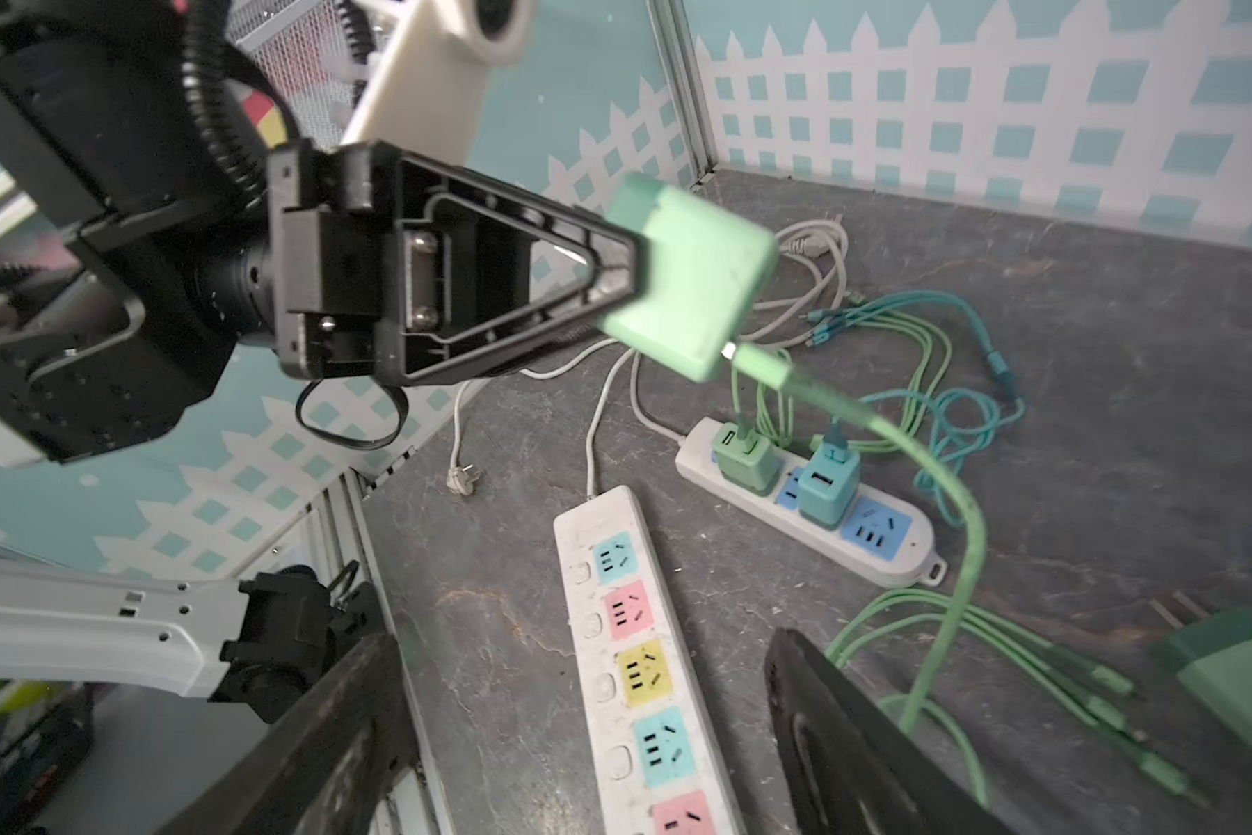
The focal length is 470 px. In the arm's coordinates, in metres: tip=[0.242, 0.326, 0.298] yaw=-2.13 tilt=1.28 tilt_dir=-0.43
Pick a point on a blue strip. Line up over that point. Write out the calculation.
Blue strip: pixel (894, 569)
Where the gripper would land: (771, 816)
Error right in the image ≈ 0.112 m
Error up in the image ≈ 0.106 m
Image right, in the arm's axes = (cos(yaw), sin(yaw)) = (cos(-2.13), sin(-2.13)) = (-0.531, -0.848)
Image up, in the arm's axes = (-sin(yaw), cos(yaw)) = (0.848, -0.531)
Move = error right * image right + error up * image up = 0.112 * (-0.531, -0.848) + 0.106 * (0.848, -0.531) = (0.030, -0.151) m
New position = tip + move = (0.242, 0.326) + (0.030, -0.151) = (0.272, 0.175) m
Length of the move = sqrt(0.030^2 + (-0.151)^2) = 0.154 m
Lined up before moving (within 0.02 m)? 0.154 >= 0.02, so no
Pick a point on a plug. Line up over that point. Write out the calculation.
Plug: pixel (695, 282)
Where the gripper would land: (771, 816)
Error right in the image ≈ 0.043 m (as if seen from straight overhead; perspective puts the point's pixel left of the landing spot)
Error up in the image ≈ 0.075 m
Image right, in the arm's axes = (cos(yaw), sin(yaw)) = (cos(-2.13), sin(-2.13)) = (-0.531, -0.848)
Image up, in the arm's axes = (-sin(yaw), cos(yaw)) = (0.848, -0.531)
Move = error right * image right + error up * image up = 0.043 * (-0.531, -0.848) + 0.075 * (0.848, -0.531) = (0.041, -0.076) m
New position = tip + move = (0.242, 0.326) + (0.041, -0.076) = (0.283, 0.250) m
Length of the move = sqrt(0.041^2 + (-0.076)^2) = 0.086 m
Lined up before moving (within 0.02 m)? 0.086 >= 0.02, so no
